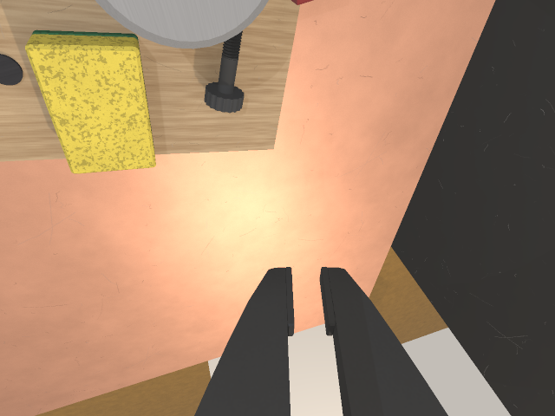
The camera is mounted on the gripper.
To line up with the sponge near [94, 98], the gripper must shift left.
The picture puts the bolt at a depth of 238mm.
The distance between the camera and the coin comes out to 205mm.
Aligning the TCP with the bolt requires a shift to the left.
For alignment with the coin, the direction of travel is left.
